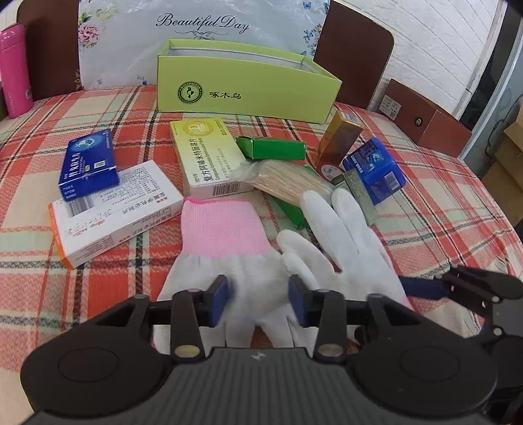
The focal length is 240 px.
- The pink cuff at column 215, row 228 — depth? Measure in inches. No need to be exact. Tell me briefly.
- Estimated at 8 inches.
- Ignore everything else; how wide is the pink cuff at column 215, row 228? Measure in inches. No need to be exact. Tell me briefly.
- About 3 inches across.
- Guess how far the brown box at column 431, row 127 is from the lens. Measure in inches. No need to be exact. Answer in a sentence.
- That's 17 inches.
